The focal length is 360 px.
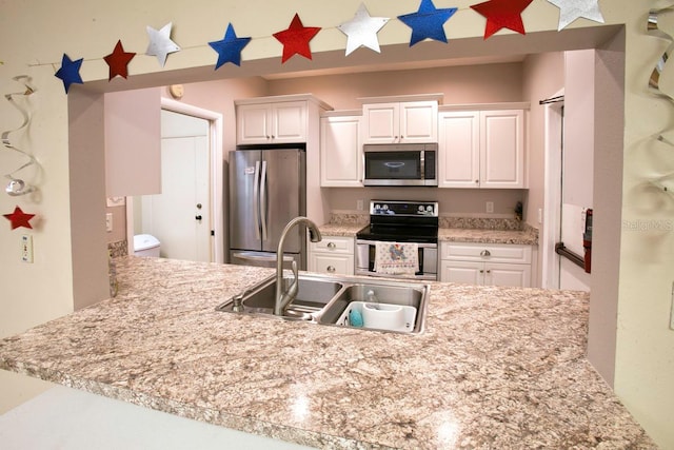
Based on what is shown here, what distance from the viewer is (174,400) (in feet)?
2.64

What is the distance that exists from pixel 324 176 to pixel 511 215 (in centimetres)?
201

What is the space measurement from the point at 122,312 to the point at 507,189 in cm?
355

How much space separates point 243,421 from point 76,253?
102 centimetres

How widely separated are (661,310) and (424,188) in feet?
10.7

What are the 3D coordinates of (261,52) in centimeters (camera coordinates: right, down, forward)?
(-22, -50, 105)

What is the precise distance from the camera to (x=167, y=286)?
166 centimetres

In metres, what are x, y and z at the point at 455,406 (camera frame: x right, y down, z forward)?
(0.26, 0.39, 0.78)

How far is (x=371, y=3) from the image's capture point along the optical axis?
0.94m

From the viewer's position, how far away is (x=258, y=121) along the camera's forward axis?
374cm

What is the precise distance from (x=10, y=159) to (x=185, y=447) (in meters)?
1.31

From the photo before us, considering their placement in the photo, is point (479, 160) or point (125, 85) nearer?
point (125, 85)

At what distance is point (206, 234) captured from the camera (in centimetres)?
451

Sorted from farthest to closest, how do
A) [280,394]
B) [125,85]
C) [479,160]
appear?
[479,160] → [125,85] → [280,394]

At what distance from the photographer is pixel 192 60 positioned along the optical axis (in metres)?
1.11

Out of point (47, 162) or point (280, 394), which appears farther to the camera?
point (47, 162)

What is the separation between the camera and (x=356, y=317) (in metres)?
1.56

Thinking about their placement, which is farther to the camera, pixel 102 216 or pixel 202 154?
pixel 202 154

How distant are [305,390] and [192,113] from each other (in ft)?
9.94

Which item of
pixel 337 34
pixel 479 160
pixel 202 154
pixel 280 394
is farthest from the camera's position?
pixel 202 154

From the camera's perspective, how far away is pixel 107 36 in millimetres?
1223

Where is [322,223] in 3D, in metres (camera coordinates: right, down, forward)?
(-0.16, -0.01, 4.03)

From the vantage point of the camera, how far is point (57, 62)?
1.29 metres
